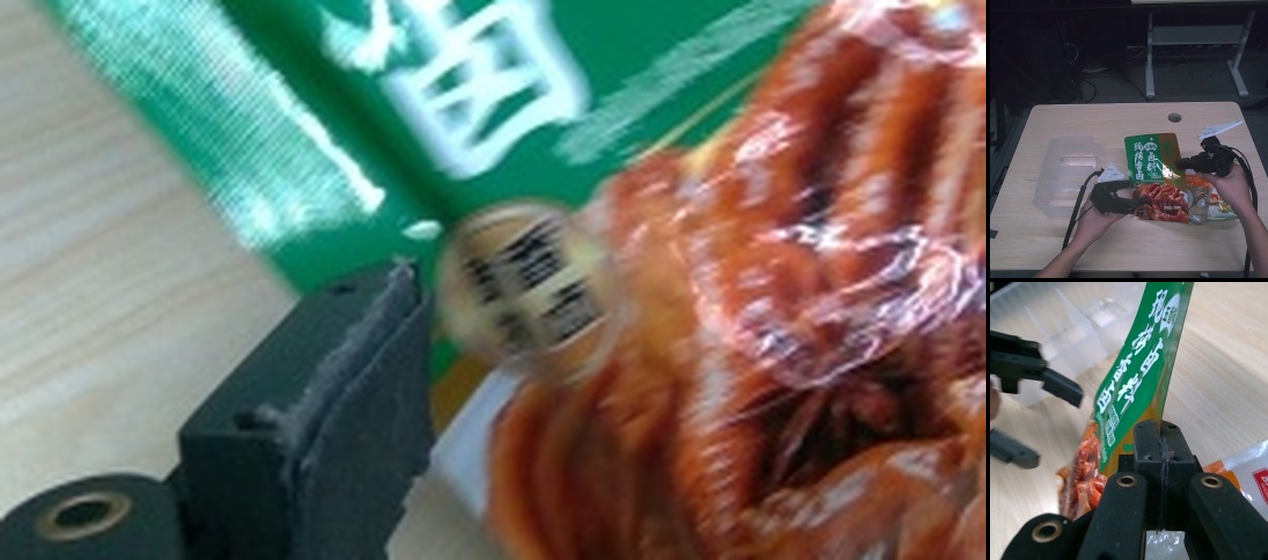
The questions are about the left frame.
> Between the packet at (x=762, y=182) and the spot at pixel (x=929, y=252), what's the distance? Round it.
3 centimeters
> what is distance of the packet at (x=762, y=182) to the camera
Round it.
13 centimeters
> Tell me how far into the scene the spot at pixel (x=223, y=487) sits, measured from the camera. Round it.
7 centimeters
